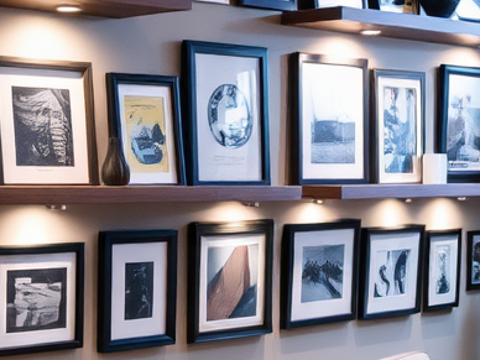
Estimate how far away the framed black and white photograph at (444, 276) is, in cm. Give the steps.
Endpoints: (442, 231), (439, 311)
Actual size: about 36.6 cm
Size in pixels = sqrt((442 - 439)^2 + (311 - 231)^2) = 80 px
Focal length: about 1280 px
Distance = focal length * actual size / size in pixels = 1280 * 36.6 / 80 = 585.6 cm
